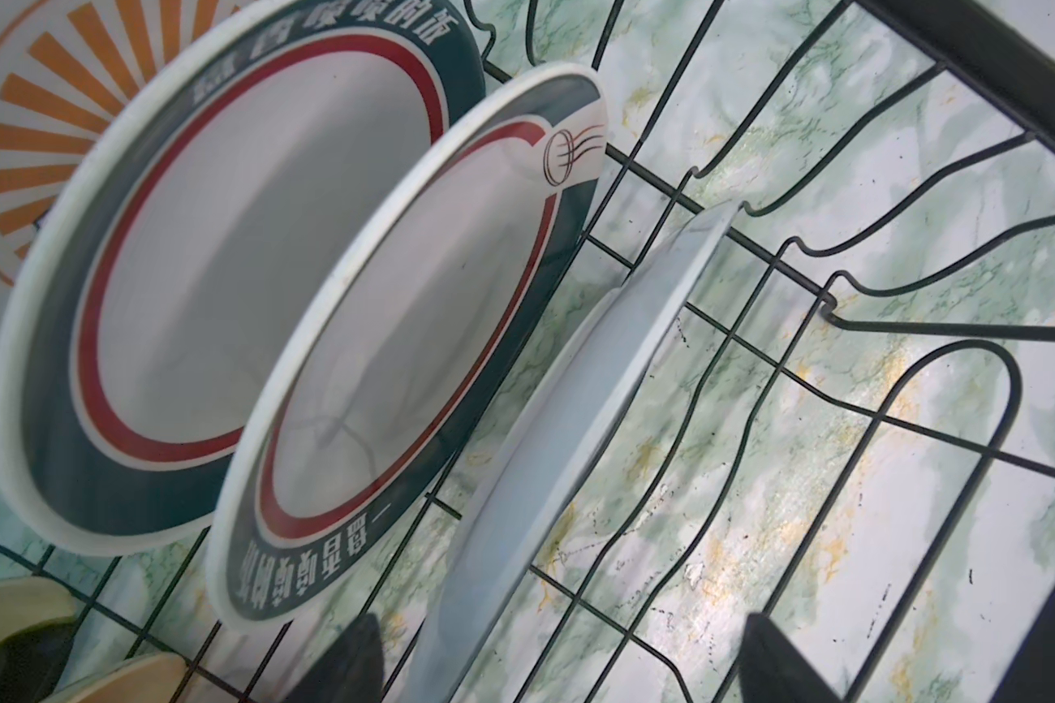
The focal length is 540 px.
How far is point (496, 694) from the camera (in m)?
0.269
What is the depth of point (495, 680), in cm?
26.9
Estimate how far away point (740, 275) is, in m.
0.272
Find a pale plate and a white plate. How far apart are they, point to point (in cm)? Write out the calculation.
Pale plate: pixel (223, 193), depth ≈ 12.9 cm
White plate: pixel (428, 305), depth ≈ 17.5 cm
Gap in the image plane ≈ 4.5 cm
Depth gap = 17.5 - 12.9 = 4.6 cm
Total distance = √(gap in the image plane² + depth gap²) = √(4.5² + 4.6²) = 6.4 cm
